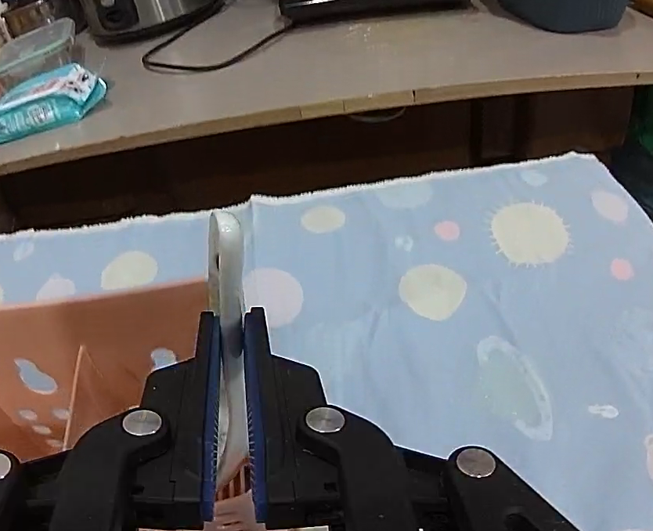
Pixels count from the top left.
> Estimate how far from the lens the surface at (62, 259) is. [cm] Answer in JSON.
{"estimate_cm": 36.3}
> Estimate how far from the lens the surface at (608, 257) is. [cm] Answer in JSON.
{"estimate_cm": 31.2}
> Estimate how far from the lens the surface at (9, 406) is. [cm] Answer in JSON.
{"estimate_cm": 17.5}
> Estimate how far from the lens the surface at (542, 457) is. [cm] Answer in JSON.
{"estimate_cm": 22.6}
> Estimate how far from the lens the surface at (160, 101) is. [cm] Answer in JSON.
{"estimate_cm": 50.8}
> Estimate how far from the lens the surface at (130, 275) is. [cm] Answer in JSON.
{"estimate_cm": 34.4}
